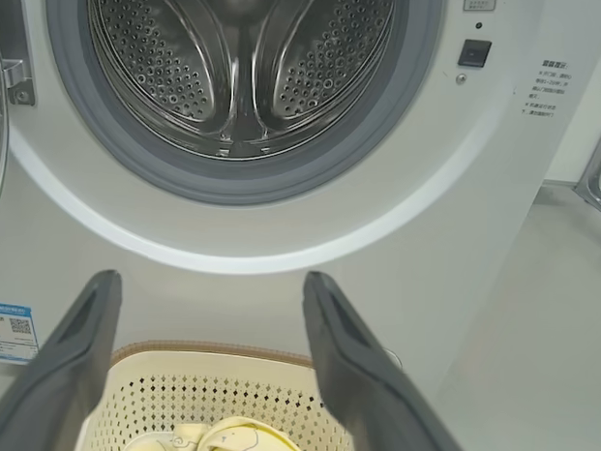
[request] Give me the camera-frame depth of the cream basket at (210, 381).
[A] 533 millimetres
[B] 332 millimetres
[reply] A
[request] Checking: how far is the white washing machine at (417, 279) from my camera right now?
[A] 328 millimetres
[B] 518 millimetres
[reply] B
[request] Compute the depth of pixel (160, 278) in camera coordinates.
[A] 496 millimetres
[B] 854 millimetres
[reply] A
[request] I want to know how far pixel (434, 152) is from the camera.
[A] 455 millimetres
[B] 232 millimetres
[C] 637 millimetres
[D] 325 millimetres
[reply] A
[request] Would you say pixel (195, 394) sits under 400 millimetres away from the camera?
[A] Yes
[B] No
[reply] B
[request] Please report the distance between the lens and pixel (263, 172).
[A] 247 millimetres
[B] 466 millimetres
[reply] B
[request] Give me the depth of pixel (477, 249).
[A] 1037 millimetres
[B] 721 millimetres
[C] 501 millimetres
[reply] C
